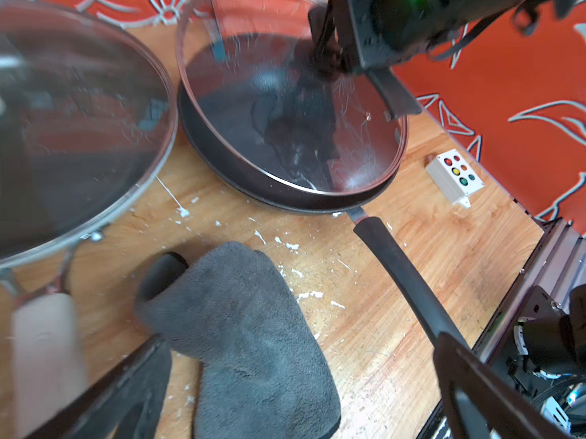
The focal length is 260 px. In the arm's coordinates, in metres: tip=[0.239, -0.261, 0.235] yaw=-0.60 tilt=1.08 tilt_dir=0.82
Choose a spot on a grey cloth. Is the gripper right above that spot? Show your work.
Grey cloth: at (226, 315)
Spot straight below the gripper: (249, 368)
Offset right in the picture ≈ -0.026 m
Offset up in the picture ≈ 0.036 m
Picture right, in the arm's axes = (cos(yaw), sin(yaw)) = (cos(-0.60), sin(-0.60)) = (0.825, -0.565)
Picture up, in the arm's axes = (-sin(yaw), cos(yaw)) = (0.565, 0.825)
Move = offset right × picture right + offset up × picture up = -0.026 × (0.825, -0.565) + 0.036 × (0.565, 0.825) = (-0.001, 0.044) m
Target = tip + move = (0.239, -0.261) + (-0.001, 0.044) = (0.238, -0.217) m
Length of the move = √((-0.001)² + 0.044²) = 0.044 m
Lined up (within 0.02 m)? 0.044 ≥ 0.02, so no
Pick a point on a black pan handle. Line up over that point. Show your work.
Black pan handle: at (370, 229)
Spot straight below the gripper: (249, 368)
Offset right in the picture ≈ 0.113 m
Offset up in the picture ≈ 0.121 m
Picture right, in the arm's axes = (cos(yaw), sin(yaw)) = (cos(-0.60), sin(-0.60)) = (0.825, -0.565)
Picture up, in the arm's axes = (-sin(yaw), cos(yaw)) = (0.565, 0.825)
Move = offset right × picture right + offset up × picture up = 0.113 × (0.825, -0.565) + 0.121 × (0.565, 0.825) = (0.162, 0.036) m
Target = tip + move = (0.239, -0.261) + (0.162, 0.036) = (0.401, -0.225) m
Length of the move = √(0.162² + 0.036²) = 0.166 m
Already lined up (within 0.02 m)? 0.166 ≥ 0.02, so no
